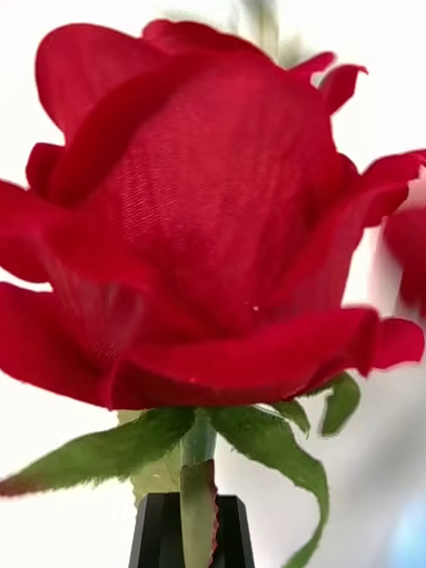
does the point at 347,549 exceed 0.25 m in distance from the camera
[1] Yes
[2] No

[2] No

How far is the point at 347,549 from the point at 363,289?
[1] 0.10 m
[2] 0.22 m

[1] 0.10 m

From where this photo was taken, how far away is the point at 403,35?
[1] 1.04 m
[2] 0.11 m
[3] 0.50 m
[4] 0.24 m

[4] 0.24 m

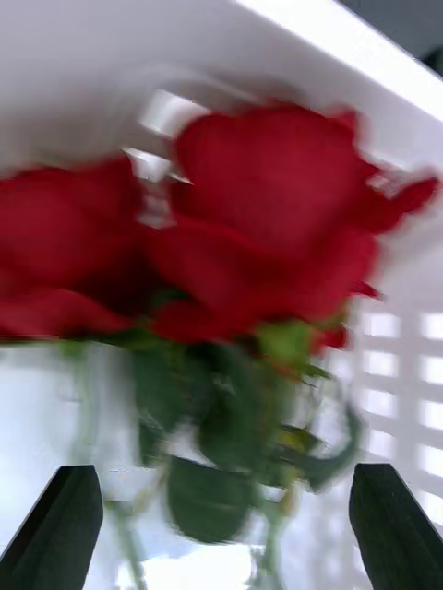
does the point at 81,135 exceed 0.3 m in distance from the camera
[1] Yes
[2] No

[2] No

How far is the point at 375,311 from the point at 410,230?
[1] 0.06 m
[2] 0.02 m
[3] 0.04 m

[1] 0.06 m

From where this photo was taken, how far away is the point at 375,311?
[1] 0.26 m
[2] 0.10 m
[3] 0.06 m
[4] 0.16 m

[1] 0.26 m

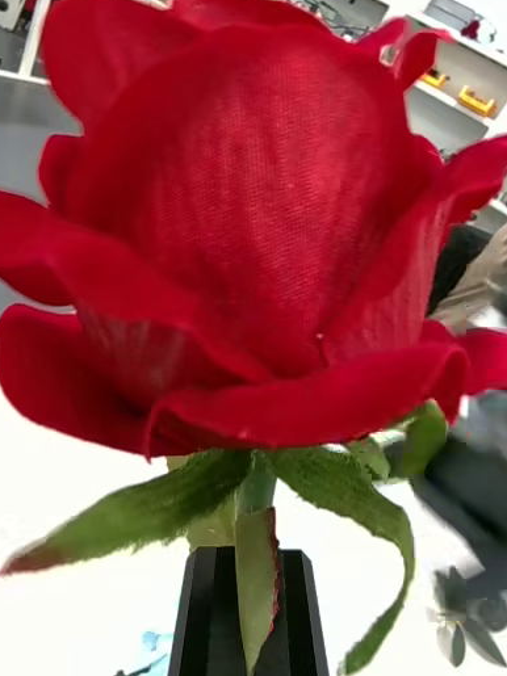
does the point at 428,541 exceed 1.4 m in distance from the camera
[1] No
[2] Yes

[1] No

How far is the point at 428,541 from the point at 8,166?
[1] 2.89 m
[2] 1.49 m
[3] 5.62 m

[1] 2.89 m

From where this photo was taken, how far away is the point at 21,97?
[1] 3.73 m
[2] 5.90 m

[1] 3.73 m

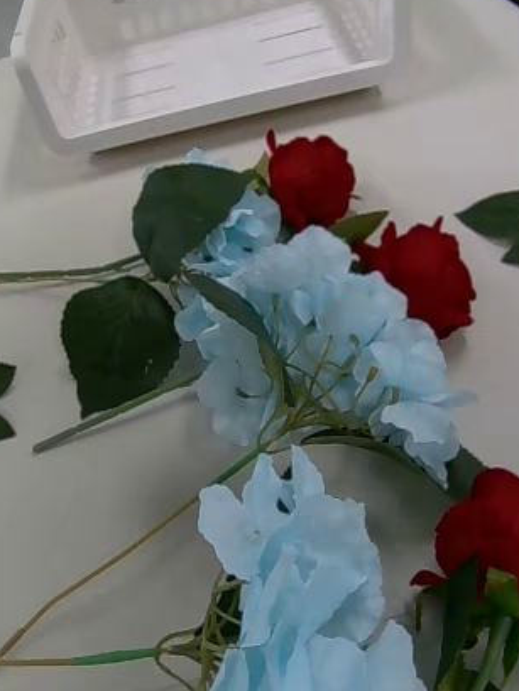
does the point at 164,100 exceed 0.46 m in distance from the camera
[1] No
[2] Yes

[2] Yes

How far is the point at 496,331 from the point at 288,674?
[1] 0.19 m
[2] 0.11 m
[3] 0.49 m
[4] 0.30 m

[4] 0.30 m

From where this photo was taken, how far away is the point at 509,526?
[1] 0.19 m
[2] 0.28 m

[2] 0.28 m

